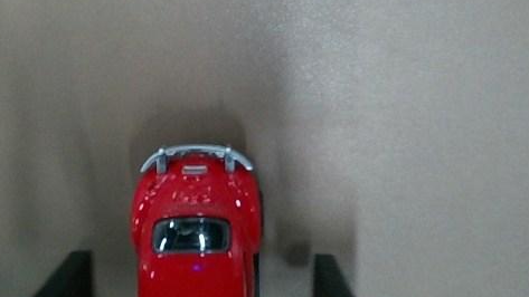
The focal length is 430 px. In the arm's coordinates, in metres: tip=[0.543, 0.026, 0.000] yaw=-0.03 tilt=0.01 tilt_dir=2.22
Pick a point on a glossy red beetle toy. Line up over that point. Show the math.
Glossy red beetle toy: at (196, 284)
Going straight down, the gripper lands at: (206, 269)
Gap right in the picture: about 0.000 m
Gap up in the picture: about 0.016 m (measured in the arm's xy plane; from this camera angle, the point appears below the landing spot)
Picture right, in the arm's axes = (cos(yaw), sin(yaw)) = (cos(-0.03), sin(-0.03)) = (1.000, -0.030)
Picture up, in the arm's axes = (-sin(yaw), cos(yaw)) = (0.030, 1.000)
Move = gap right * picture right + gap up * picture up = 0.000 * (1.000, -0.030) + 0.016 * (0.030, 1.000) = (0.000, 0.016) m
Goal = tip + move = (0.543, 0.026) + (0.000, 0.016) = (0.543, 0.042) m
Length of the move = sqrt(0.000^2 + 0.016^2) = 0.016 m
Lined up already (within 0.02 m)? 0.016 < 0.02, so yes
